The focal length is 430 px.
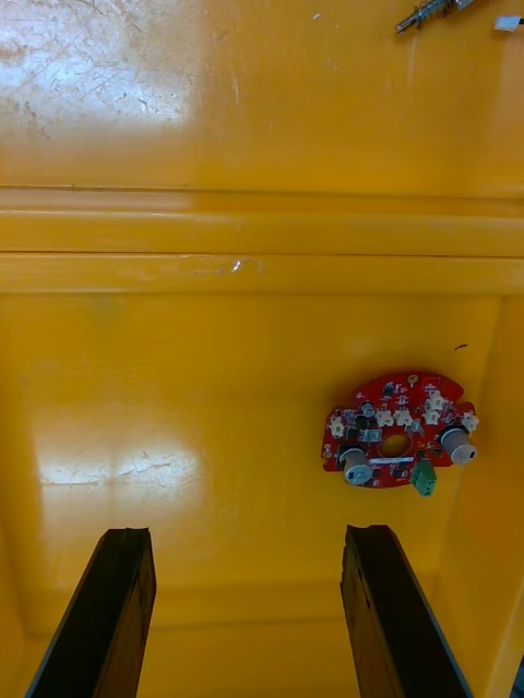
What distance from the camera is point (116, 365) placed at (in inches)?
9.43

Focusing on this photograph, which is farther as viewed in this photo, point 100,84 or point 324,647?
point 324,647

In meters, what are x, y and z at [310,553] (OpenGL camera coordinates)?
(0.042, -0.152, -0.301)

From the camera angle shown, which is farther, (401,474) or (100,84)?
(401,474)

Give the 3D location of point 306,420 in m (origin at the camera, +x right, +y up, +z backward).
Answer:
(0.033, -0.050, -0.261)

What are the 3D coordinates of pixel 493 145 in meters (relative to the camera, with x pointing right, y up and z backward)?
(0.122, 0.097, -0.213)

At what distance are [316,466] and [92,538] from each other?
156 mm

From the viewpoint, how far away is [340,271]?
16.4 cm

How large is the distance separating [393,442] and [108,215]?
0.684 feet

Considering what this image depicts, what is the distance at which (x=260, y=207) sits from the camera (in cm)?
18.3

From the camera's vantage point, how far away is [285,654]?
0.31 metres

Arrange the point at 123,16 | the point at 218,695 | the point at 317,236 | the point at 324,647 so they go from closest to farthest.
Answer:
the point at 317,236 → the point at 123,16 → the point at 218,695 → the point at 324,647

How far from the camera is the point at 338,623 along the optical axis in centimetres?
32.4

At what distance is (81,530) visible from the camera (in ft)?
0.92

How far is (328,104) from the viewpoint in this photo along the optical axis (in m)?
0.20

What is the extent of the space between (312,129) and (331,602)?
1.056ft

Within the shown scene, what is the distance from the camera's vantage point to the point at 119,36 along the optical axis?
7.32 inches

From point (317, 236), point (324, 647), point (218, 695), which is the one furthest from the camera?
point (324, 647)

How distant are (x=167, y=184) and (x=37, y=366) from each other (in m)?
0.12

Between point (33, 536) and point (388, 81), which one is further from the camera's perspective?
point (33, 536)

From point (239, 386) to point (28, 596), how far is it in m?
0.22

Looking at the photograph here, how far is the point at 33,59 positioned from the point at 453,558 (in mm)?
385

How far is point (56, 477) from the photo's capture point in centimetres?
26.3
